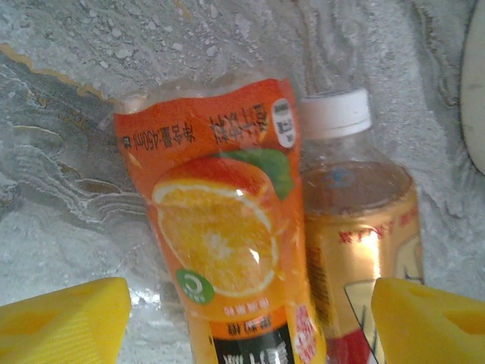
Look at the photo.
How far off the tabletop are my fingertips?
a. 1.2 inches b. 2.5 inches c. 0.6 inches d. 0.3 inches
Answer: b. 2.5 inches
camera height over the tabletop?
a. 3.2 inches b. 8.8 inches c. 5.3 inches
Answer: c. 5.3 inches
